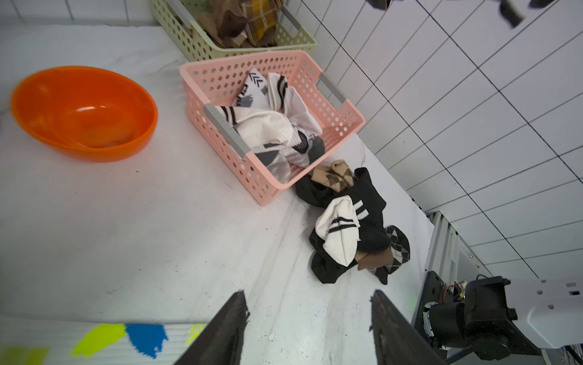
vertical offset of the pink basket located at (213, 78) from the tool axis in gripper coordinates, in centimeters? 8.2 up
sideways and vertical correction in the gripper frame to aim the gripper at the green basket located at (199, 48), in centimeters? 17.7 left; 12.3 up
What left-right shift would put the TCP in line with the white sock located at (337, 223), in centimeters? 5.6 right
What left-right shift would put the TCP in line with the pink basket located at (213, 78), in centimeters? 13.8 left
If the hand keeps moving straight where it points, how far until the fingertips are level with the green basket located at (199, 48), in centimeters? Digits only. 35.1
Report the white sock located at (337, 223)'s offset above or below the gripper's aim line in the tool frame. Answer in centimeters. 11.0 down
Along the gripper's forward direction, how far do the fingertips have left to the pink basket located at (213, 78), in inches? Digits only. 11.5
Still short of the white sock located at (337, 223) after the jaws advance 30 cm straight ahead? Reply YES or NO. NO
